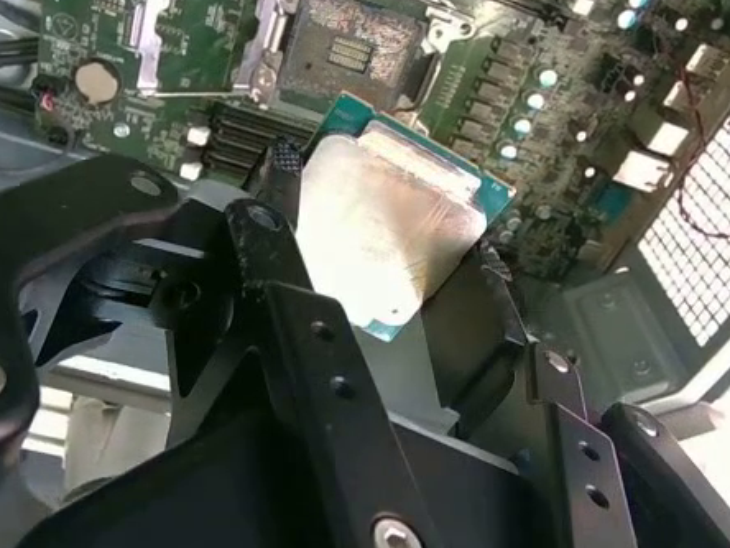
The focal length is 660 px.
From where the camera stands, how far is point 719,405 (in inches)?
10.26

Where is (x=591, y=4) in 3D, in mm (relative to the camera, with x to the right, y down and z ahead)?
(97, -116, 281)

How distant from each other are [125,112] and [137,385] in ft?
0.52

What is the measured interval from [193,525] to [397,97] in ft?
0.92

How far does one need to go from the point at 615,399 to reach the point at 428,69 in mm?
170

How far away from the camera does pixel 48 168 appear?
0.31 m

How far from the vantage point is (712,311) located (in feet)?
0.90

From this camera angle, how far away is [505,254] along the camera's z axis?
378 mm

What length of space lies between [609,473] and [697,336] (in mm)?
214

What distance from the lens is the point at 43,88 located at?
308 millimetres

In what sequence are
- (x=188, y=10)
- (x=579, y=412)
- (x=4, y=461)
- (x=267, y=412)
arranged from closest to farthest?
(x=4, y=461) → (x=267, y=412) → (x=579, y=412) → (x=188, y=10)

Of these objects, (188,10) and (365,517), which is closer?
(365,517)

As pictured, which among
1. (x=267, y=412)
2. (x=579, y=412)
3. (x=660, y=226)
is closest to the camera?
(x=267, y=412)

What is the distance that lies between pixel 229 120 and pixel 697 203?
0.733 ft

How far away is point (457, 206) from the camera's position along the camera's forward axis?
5.58 inches

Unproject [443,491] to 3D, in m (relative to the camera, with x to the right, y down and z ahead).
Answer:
(0.010, 0.027, 0.081)

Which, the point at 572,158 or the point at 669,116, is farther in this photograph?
the point at 572,158

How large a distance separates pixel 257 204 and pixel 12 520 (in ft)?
0.22

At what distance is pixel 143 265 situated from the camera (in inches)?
3.95

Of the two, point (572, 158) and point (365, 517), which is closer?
point (365, 517)

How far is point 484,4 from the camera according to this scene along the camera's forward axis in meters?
0.29

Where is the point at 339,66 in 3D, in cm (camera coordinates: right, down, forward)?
(-1.2, -9.9, 30.8)

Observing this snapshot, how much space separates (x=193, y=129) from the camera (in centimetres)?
31.2
